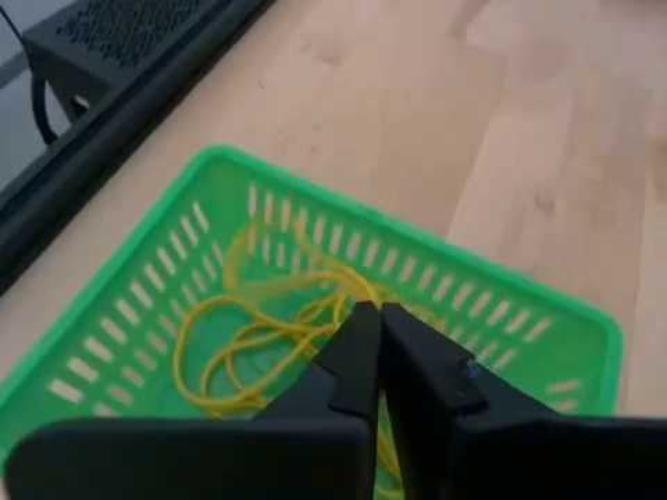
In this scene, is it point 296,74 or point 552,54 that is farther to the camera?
point 552,54

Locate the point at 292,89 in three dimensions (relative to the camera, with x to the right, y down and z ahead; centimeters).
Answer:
(-2.3, -9.1, 25.7)

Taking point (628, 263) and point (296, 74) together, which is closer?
point (628, 263)

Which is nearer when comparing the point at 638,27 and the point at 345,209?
the point at 345,209

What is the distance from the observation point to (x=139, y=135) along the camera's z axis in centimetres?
22.3

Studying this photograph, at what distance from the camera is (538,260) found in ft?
0.70

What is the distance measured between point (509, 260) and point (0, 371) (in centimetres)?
21.6

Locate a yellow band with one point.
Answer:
(253, 338)

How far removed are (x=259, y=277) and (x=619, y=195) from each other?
0.20m

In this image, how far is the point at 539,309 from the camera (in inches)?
5.71

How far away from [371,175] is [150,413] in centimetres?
14.7

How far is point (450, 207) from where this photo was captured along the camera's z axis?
22.5 centimetres

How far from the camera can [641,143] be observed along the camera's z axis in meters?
0.26

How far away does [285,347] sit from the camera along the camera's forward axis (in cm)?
17.9

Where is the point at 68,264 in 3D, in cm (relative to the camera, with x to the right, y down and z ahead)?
(-11.2, 0.6, 19.1)

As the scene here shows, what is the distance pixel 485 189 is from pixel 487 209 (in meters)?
0.01

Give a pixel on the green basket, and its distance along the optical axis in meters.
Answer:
(97, 364), 0.137 meters

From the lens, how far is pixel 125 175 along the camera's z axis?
217mm

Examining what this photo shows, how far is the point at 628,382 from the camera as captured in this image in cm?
18.7
